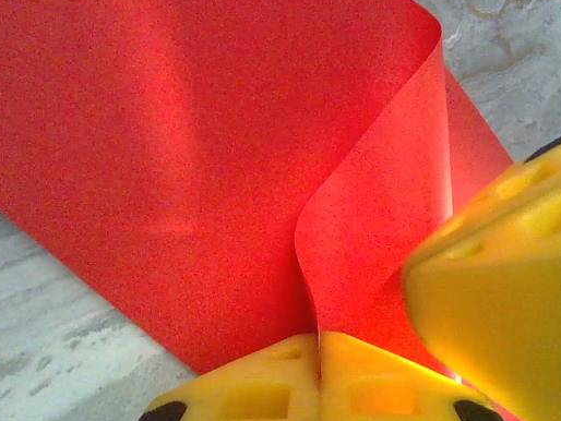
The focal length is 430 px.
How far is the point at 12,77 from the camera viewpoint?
0.076 metres

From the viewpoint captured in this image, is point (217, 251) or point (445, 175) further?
point (445, 175)

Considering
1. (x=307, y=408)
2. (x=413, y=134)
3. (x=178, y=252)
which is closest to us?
(x=307, y=408)

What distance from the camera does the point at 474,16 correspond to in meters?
0.119

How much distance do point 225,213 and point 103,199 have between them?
0.023 m

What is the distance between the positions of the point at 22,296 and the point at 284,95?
63 mm

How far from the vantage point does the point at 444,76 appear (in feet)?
0.369

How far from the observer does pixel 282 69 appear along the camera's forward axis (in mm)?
95

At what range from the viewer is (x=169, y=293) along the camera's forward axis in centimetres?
8.5

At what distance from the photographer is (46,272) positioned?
0.255ft

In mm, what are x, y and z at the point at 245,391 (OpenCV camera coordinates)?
(-6, 30, 72)

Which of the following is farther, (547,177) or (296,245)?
(296,245)

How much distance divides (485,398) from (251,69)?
0.249 ft

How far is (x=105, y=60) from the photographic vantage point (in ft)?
0.269

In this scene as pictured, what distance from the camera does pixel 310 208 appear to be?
3.78 inches

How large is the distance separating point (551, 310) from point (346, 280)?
0.051 meters

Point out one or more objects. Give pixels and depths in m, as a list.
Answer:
- sheet [164,98]: 0.086 m

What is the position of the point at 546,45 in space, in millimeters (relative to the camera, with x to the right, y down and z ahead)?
(86, -54, 130)
